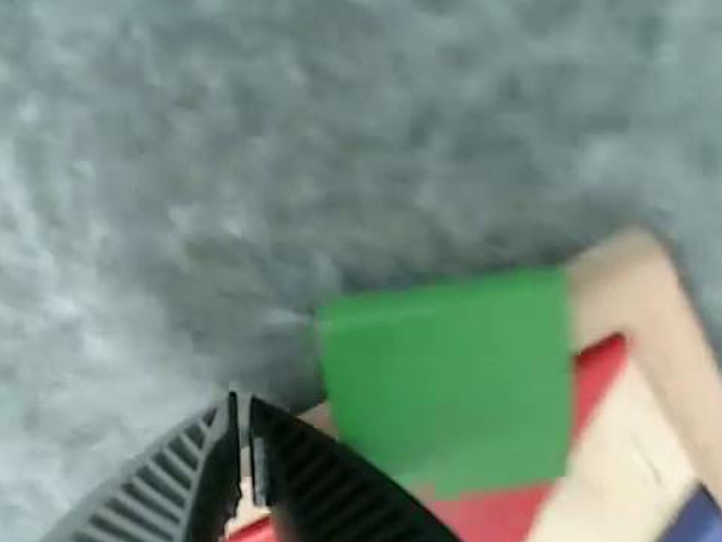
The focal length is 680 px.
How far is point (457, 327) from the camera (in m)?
0.105
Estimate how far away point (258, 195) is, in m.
0.099
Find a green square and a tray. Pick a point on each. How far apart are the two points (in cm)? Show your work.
Green square: pixel (451, 375), depth ≈ 11.0 cm
Tray: pixel (681, 305), depth ≈ 11.1 cm
Gap across the image ≈ 3.9 cm
Depth gap = 11.1 - 11.0 = 0.1 cm
Total distance = √(gap across the image² + depth gap²) = √(3.9² + 0.1²) = 3.9 cm
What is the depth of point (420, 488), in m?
0.123
